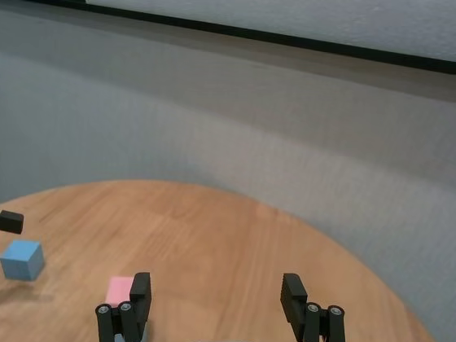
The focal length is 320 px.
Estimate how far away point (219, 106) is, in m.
0.502
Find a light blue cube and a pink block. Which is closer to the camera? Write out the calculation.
Light blue cube: pixel (22, 258), depth ~ 32.9 cm
Pink block: pixel (118, 292), depth ~ 26.7 cm
Compare the depths: 26.7 < 32.9
Answer: pink block
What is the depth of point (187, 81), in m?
0.516
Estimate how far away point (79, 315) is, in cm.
31.4
